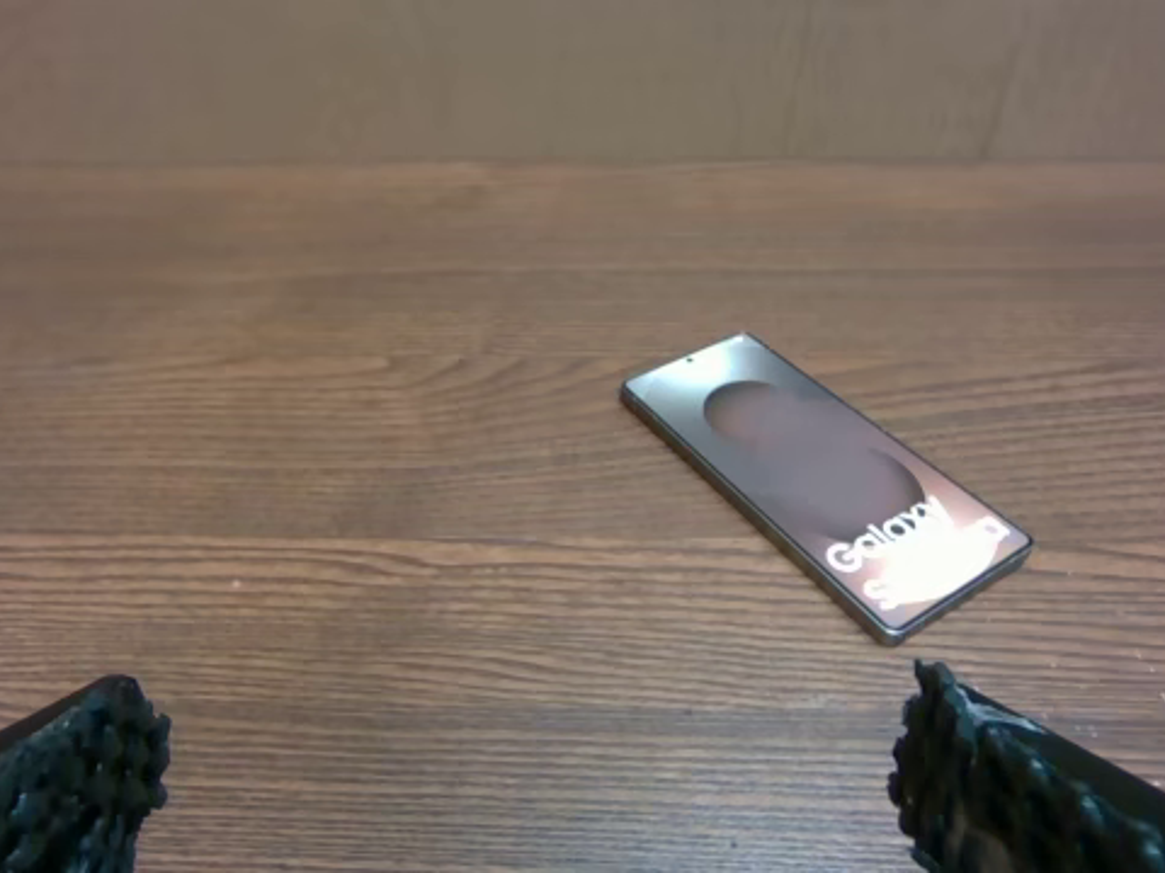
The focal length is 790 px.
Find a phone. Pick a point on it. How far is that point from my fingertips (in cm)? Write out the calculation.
Where the fingertips would meet: pixel (530, 716), depth ≈ 9.5 cm
Phone: pixel (884, 529), depth ≈ 29.9 cm
Forward = object depth - fingertip depth = 29.9 - 9.5 = 20.4 cm
Right of the fingertips ≈ 13.3 cm
Down from the fingertips ≈ 0.1 cm
Distance = √(forward² + right² + down²) = √(20.4² + 13.3² + 0.1²) = 24.4 cm
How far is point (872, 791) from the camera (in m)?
0.234
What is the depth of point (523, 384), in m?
0.386
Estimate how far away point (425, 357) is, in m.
0.405
